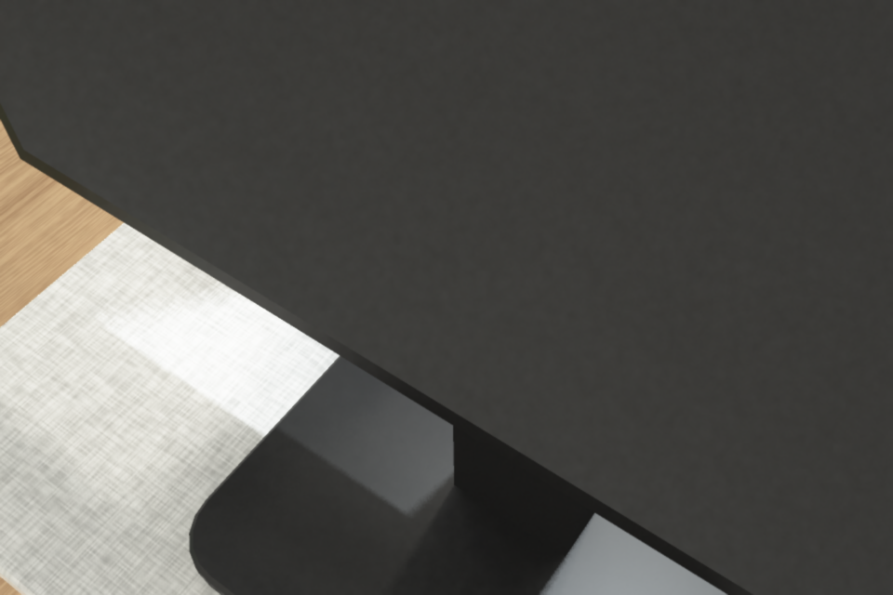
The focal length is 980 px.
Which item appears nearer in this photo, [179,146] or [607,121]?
[607,121]

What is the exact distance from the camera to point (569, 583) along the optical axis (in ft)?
1.267

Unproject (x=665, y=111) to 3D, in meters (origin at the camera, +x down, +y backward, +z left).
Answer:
(-0.036, -0.189, -0.042)

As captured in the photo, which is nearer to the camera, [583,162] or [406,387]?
[583,162]

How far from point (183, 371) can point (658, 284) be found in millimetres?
295

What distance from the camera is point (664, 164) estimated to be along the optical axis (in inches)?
7.83

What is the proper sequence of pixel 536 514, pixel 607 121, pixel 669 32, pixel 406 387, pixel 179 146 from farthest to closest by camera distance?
pixel 536 514 → pixel 406 387 → pixel 179 146 → pixel 607 121 → pixel 669 32

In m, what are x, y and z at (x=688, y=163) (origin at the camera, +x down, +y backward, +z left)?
(-0.027, -0.195, -0.048)

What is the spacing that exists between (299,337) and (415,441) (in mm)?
86

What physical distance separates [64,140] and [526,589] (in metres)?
0.255

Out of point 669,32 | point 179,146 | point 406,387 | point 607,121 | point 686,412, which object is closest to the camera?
point 669,32

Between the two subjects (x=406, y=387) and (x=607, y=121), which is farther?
(x=406, y=387)

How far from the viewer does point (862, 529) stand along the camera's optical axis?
9.55 inches

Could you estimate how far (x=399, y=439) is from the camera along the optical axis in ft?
1.399

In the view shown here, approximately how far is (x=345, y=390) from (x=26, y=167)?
115.4 centimetres

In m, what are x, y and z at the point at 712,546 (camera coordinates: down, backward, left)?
(0.075, -0.294, -0.080)

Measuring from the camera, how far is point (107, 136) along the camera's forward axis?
0.358 metres

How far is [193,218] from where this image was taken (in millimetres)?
362

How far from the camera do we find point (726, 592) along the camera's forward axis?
1.016 feet

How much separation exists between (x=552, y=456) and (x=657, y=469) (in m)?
0.044

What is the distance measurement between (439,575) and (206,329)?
0.565 feet

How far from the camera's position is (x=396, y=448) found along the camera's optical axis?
0.424 metres

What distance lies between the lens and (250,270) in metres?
0.362
